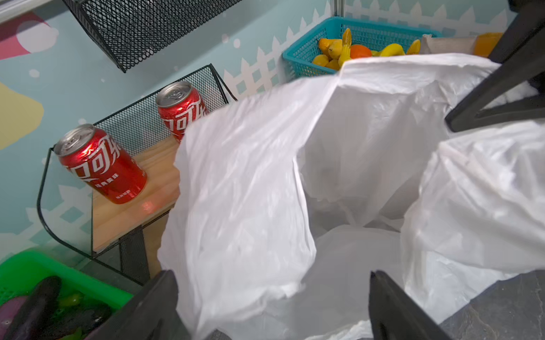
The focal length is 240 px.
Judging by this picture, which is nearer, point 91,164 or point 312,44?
point 91,164

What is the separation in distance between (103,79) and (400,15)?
75.4 cm

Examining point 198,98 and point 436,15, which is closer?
point 198,98

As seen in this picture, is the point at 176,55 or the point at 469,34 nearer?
the point at 176,55

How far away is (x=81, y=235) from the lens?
53.9 centimetres

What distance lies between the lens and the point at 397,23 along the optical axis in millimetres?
657

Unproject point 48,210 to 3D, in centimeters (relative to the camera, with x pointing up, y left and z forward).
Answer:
(-7.4, 44.6, 47.1)

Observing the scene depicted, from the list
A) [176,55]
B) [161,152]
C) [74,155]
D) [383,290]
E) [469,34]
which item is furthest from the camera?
[469,34]

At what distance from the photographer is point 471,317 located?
1.152 ft

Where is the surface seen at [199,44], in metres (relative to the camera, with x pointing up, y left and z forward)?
(0.270, 0.168, 0.515)

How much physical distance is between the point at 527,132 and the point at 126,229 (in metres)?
0.443

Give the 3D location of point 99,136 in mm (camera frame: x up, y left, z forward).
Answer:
(43, 232, 310)

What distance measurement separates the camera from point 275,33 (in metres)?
0.639

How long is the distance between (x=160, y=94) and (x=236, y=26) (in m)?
0.333

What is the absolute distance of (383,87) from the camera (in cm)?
16.4

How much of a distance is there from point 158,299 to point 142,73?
0.499 metres

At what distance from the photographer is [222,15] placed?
1.707 ft

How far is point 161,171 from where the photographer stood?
0.403 metres

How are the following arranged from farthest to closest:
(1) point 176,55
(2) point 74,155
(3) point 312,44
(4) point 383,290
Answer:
(3) point 312,44 > (1) point 176,55 > (2) point 74,155 > (4) point 383,290

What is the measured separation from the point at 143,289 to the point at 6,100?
483 millimetres

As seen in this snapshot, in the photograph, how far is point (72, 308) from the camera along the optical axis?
18.04 inches

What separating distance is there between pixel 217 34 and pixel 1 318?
64.7 centimetres

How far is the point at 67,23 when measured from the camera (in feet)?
1.173
